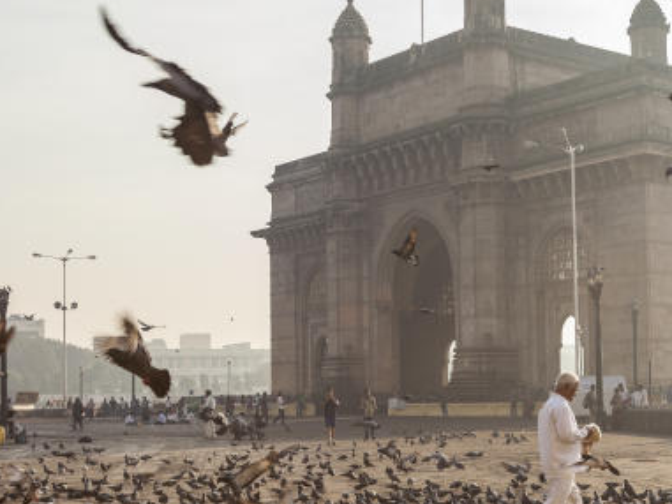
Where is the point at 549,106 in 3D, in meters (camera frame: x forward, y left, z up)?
(45.14, -8.98, 6.17)

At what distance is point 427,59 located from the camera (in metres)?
51.0

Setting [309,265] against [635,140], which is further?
[309,265]

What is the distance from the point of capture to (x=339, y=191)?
180 ft

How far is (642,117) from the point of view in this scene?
134 ft

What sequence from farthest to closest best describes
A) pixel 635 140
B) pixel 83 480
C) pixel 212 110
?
pixel 635 140
pixel 83 480
pixel 212 110

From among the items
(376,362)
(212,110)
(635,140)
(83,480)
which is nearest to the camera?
(212,110)

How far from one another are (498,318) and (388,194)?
10.3 m

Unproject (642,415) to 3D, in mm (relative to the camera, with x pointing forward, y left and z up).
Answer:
(29940, -8759, -4665)

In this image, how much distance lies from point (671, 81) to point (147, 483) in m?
30.2

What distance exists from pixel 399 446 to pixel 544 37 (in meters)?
29.0

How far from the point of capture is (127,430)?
41460 mm

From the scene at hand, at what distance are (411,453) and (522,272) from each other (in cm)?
2446

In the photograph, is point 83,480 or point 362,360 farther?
point 362,360

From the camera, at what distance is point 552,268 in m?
45.4

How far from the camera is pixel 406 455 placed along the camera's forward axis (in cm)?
2216

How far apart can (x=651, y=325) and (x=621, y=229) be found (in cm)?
415

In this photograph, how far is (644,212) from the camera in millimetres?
40695

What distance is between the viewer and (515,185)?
4590cm

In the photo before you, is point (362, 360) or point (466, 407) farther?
point (362, 360)

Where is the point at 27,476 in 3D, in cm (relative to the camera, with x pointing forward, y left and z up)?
(1788, 473, -353)

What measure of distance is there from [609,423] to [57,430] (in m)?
22.7

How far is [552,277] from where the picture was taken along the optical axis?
45310 mm
